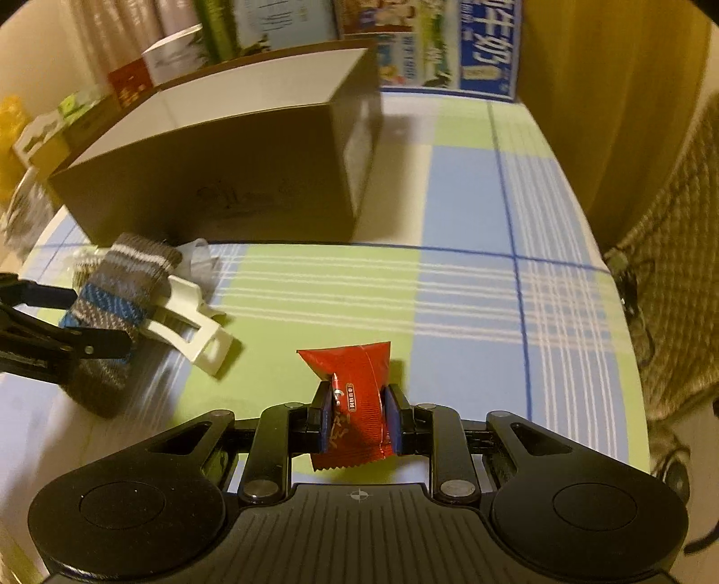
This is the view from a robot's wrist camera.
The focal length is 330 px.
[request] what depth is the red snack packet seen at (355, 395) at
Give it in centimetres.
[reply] 13.3
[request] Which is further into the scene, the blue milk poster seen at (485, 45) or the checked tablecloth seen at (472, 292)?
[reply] blue milk poster
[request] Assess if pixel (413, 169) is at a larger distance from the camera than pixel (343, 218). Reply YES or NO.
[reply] YES
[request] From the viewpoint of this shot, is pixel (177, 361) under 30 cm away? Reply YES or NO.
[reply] YES
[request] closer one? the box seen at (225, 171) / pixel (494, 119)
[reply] box seen at (225, 171)
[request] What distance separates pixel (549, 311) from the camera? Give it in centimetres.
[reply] 21.0
